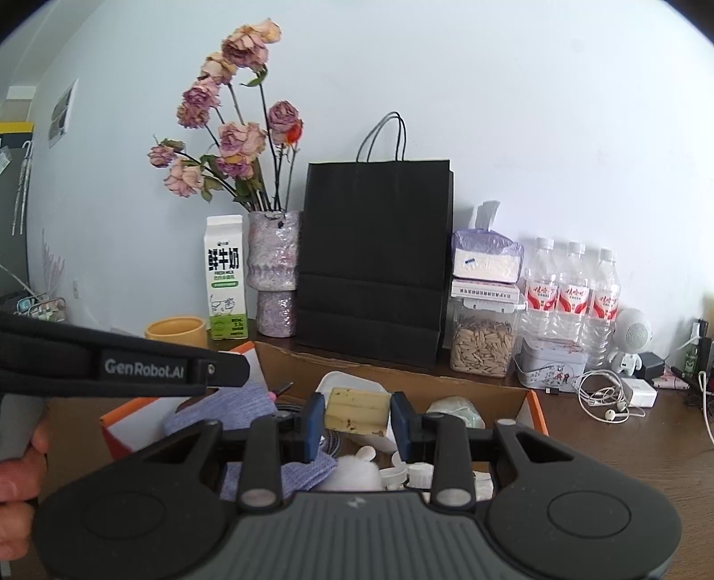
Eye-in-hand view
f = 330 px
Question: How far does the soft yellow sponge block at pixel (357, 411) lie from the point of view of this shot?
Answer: ~5.3 inches

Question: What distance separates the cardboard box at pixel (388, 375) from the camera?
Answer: ~13.6 inches

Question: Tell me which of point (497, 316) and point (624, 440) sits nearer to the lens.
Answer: point (624, 440)

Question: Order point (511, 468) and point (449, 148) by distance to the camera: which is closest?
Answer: point (511, 468)

